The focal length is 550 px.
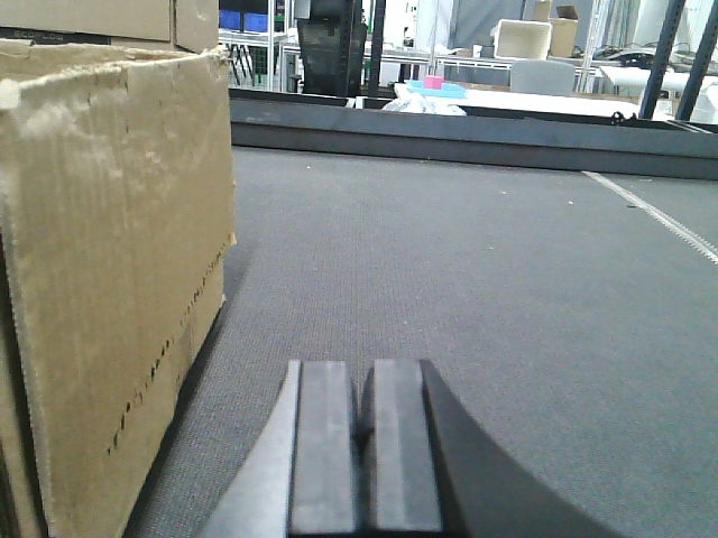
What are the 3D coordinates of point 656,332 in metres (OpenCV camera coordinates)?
(0.251, 0.069, 0.471)

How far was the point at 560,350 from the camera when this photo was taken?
43.6 cm

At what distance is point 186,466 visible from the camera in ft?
0.974

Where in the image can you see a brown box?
[112, 257]

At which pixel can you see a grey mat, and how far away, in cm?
[471, 257], 59.8 cm

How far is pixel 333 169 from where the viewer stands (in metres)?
0.931

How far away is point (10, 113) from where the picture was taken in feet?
0.433

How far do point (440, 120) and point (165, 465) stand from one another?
0.858 m

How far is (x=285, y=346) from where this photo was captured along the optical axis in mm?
413

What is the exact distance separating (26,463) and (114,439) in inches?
2.12

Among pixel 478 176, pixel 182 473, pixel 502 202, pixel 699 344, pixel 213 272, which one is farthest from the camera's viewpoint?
pixel 478 176

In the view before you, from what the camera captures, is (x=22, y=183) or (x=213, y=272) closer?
(x=22, y=183)

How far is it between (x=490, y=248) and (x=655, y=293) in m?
0.168

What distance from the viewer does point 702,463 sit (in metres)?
0.328

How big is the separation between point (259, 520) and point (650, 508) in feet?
0.968

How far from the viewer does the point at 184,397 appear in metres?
0.350

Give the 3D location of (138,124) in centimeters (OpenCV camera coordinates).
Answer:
(-8.9, -5.1, 22.4)

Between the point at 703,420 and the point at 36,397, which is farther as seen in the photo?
the point at 703,420

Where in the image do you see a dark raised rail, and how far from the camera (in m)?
(471, 124), 1.030 m

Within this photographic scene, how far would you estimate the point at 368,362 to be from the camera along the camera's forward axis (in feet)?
1.337
